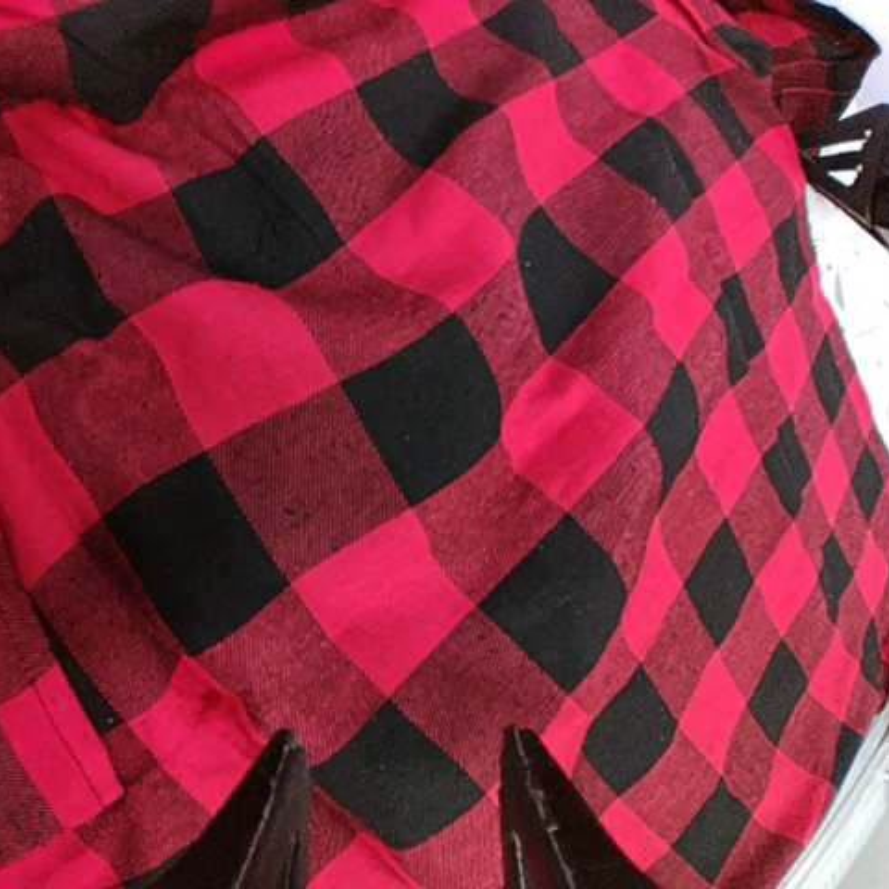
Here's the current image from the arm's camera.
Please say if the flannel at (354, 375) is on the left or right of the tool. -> The answer is left.
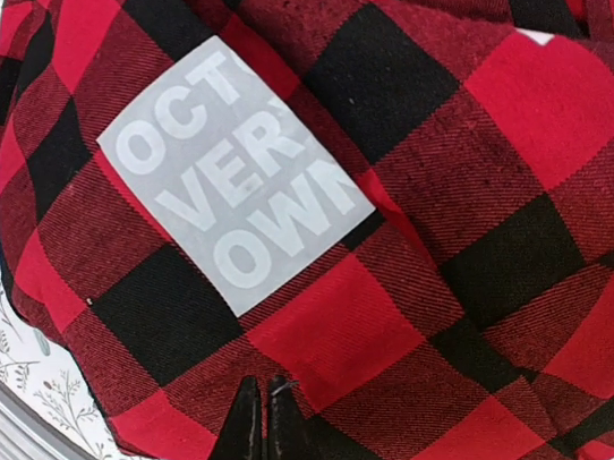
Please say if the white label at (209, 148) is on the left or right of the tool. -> The answer is left.
